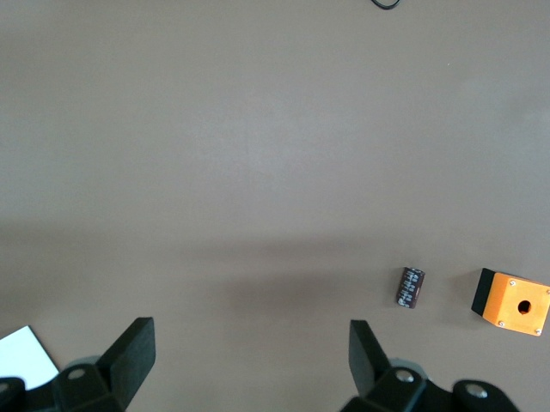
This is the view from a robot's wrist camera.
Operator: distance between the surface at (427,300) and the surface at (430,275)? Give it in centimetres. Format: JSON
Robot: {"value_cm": 4.5}
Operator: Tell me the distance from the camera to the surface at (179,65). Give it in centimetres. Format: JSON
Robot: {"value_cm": 52.6}
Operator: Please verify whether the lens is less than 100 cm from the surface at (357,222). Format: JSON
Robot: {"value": true}
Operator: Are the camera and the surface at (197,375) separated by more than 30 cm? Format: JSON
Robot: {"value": true}
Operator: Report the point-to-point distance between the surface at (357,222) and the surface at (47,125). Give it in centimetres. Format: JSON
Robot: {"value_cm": 52.7}
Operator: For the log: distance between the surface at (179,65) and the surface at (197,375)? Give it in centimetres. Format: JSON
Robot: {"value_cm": 51.6}
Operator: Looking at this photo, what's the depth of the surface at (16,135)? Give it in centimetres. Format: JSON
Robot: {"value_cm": 53.3}
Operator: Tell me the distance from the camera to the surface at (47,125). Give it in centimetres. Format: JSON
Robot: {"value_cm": 53.2}
